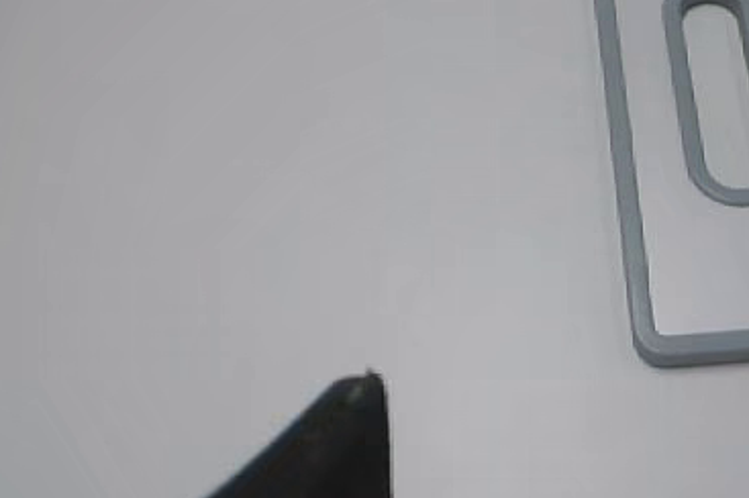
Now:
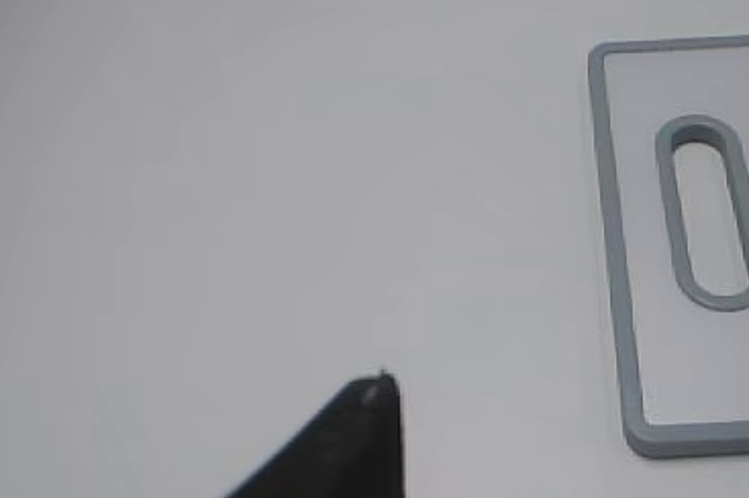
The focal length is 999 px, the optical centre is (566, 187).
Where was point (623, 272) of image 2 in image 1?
[630, 162]
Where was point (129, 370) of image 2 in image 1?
[103, 282]
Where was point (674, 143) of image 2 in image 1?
[684, 8]
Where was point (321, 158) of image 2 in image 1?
[293, 33]
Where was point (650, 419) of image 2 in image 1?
[659, 329]
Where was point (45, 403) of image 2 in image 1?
[18, 320]
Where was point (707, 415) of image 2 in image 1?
[721, 323]
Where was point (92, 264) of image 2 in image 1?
[53, 162]
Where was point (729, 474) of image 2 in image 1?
[745, 384]
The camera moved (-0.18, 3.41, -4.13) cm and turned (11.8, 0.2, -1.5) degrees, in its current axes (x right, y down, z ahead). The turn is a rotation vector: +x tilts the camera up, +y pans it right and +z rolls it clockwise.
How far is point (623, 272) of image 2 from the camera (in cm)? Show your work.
Same point in image 1: (630, 162)
Lens distortion: small
Without the rotation = (630, 162) rotated by (-11.8, -0.2, 1.5) degrees = (625, 371)
Disparity in y = 371 - 272 = 99 px
Pixels from centre = 371 - 187 = 184 px
Depth = (focal length × move down - pixels from centre × move ahead) / disparity = (999 × 3.41 - 184 × (-4.13)) / 99 = (3406.59 - (-759.92)) / 99 = 4166.51 / 99 = 42.1 cm
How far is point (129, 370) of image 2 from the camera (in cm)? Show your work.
Same point in image 1: (103, 282)
Lens distortion: small
Without the rotation = (103, 282) rotated by (-11.8, -0.2, 1.5) degrees = (74, 484)
Disparity in y = 484 - 370 = 114 px
Pixels from centre = 484 - 187 = 297 px
Depth = (focal length × move down - pixels from centre × move ahead) / disparity = (999 × 3.41 - 297 × (-4.13)) / 114 = (3406.59 - (-1226.61)) / 114 = 4633.2 / 114 = 40.6 cm
